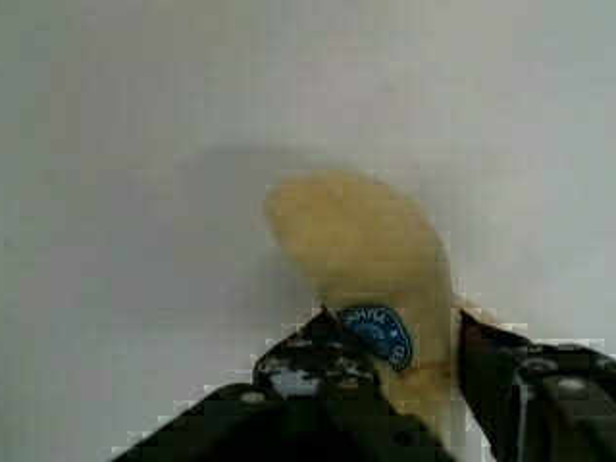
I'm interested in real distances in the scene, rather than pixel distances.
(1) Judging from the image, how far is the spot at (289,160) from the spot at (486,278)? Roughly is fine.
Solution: The vector from the spot at (289,160) to the spot at (486,278) has a length of 7 centimetres.
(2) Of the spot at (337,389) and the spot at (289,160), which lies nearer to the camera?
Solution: Of the spot at (337,389) and the spot at (289,160), the shallower in depth is the spot at (337,389).
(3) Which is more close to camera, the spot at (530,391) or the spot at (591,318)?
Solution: Of the spot at (530,391) and the spot at (591,318), the shallower in depth is the spot at (530,391).
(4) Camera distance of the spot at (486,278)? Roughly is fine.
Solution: The photo places the spot at (486,278) at a depth of 18 centimetres.
